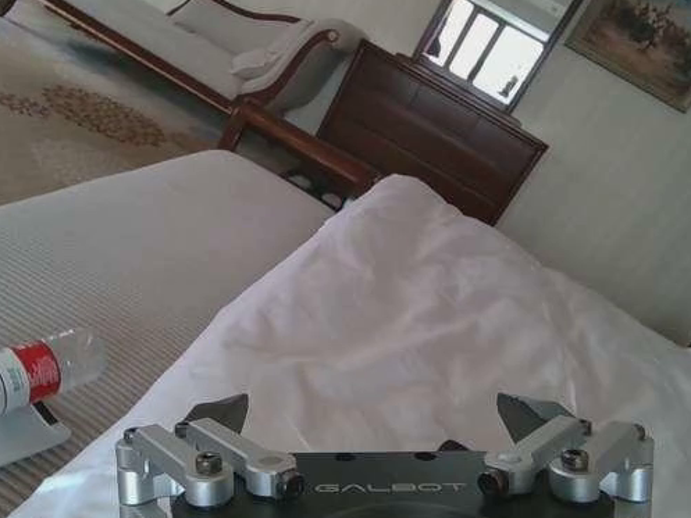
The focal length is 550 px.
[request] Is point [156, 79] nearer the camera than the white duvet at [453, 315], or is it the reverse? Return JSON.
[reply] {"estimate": "white duvet at [453, 315]"}
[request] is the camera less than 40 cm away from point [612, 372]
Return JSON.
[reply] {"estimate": false}
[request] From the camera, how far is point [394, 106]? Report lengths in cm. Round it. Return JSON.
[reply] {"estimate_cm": 301}
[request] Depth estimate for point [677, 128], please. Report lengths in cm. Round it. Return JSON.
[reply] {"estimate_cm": 315}
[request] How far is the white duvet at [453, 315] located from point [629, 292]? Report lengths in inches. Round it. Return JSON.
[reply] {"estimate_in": 120}
